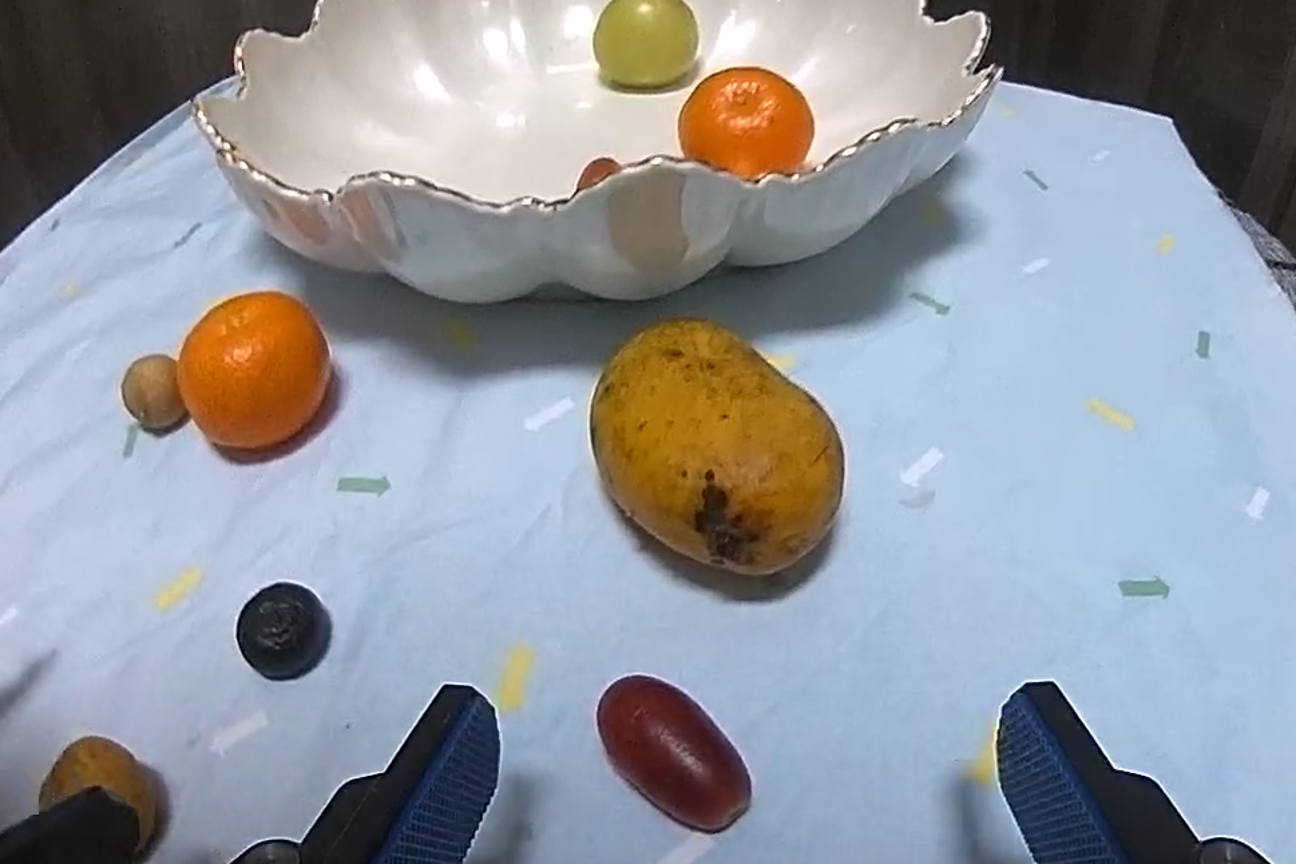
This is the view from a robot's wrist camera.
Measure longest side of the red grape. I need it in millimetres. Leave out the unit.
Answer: 33
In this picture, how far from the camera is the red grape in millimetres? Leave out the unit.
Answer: 136
